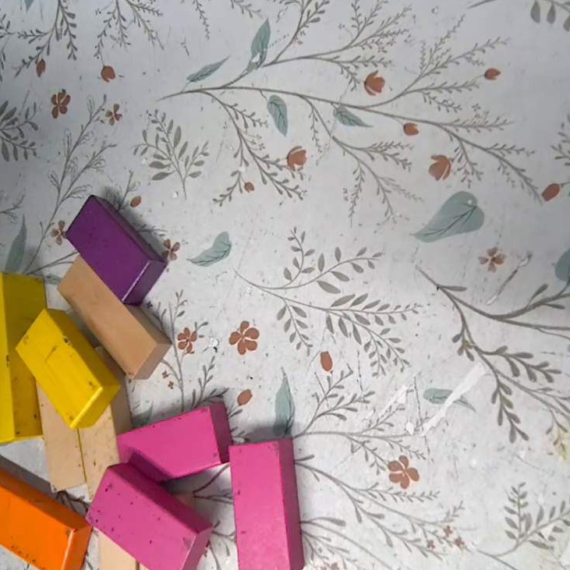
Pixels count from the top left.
From this view, does the purple block at [128, 265] appear wider than 0.02 meters? Yes or no?
Answer:
yes
Toward the plain tan block at [132, 337] in the image: is the magenta block at [138, 515] moved up or down?
Answer:
up
Tell me whether the magenta block at [138, 515] needs to go down or up in the image to reach the purple block at [128, 265].
Answer:
up
